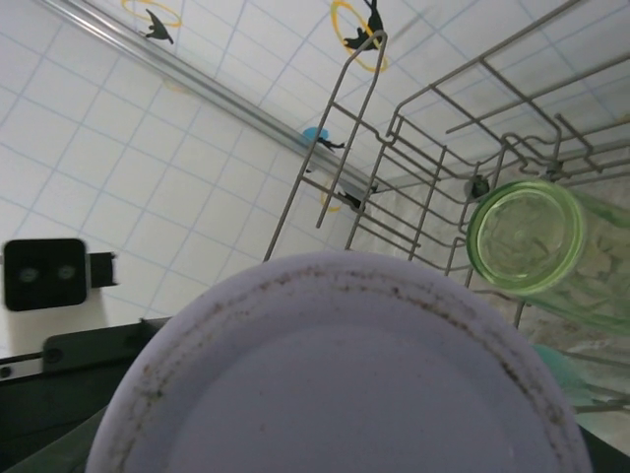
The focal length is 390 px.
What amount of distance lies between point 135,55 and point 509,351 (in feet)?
2.474

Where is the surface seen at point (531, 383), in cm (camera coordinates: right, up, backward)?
(3.5, -2.4, -6.4)

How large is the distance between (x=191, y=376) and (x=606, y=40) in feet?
1.403

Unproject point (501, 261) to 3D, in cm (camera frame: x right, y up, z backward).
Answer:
(9.8, -1.3, -20.5)

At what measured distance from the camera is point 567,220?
18.0cm

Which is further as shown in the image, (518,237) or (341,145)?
(341,145)

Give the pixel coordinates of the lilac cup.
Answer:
(335, 383)

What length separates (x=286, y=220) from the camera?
784 millimetres

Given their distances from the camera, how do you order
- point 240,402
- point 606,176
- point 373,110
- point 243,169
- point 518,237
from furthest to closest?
point 243,169, point 373,110, point 606,176, point 518,237, point 240,402

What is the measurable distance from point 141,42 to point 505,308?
2.242 ft

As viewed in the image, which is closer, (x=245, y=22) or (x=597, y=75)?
(x=597, y=75)

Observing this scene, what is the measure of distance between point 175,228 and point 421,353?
0.691 meters

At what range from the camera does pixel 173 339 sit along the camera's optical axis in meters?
0.063

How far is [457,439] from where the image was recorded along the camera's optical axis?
6.1cm

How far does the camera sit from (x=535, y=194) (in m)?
0.197

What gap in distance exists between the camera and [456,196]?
55.4 cm

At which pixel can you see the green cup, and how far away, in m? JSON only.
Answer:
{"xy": [522, 236], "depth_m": 0.198}

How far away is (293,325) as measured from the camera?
0.211ft

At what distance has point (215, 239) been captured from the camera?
725 mm
